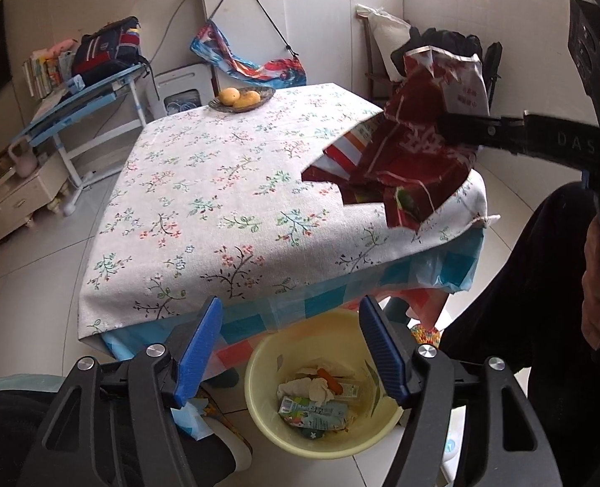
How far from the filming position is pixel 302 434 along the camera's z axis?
38.7cm

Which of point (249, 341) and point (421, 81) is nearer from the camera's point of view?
point (421, 81)

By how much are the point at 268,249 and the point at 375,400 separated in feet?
1.173

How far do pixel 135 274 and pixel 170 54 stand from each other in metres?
1.498

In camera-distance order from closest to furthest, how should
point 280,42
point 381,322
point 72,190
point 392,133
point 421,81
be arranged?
1. point 381,322
2. point 421,81
3. point 392,133
4. point 280,42
5. point 72,190

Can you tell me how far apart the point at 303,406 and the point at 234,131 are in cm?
51.7

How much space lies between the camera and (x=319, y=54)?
45.58 inches

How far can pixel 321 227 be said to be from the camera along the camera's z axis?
0.231 m

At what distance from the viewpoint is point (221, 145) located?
0.371 metres

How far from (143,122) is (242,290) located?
1367 mm

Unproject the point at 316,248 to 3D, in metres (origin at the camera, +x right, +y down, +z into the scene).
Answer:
(0.015, 0.004, 0.227)

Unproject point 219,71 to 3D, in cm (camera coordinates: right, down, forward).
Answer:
(-40.1, -87.6, 105.4)

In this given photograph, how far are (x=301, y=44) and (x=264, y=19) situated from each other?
9.95 inches

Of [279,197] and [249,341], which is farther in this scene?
[249,341]

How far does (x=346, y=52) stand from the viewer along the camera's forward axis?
117.8 centimetres

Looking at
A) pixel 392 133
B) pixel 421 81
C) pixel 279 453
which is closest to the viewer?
pixel 421 81

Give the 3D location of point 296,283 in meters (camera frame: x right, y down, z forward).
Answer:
(-0.003, 0.037, 0.240)

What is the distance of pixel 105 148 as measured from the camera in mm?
1232

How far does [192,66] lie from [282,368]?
1.354m

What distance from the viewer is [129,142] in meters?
1.275

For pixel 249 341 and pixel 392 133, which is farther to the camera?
pixel 249 341

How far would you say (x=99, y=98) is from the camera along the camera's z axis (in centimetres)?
73.2

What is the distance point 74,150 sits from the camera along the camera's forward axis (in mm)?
1021
